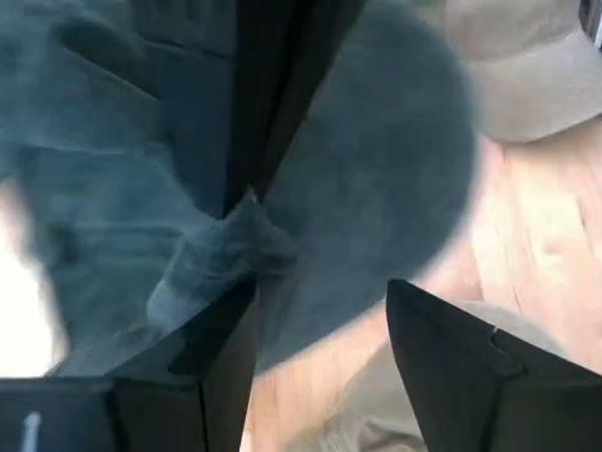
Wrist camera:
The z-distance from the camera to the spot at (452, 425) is 7.4 cm.
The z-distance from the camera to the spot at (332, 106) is 14.1 cm.
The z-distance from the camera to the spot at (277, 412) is 30.0 cm.
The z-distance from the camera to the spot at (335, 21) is 7.8 cm.
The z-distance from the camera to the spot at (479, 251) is 34.1 cm.
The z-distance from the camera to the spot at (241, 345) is 8.1 cm.
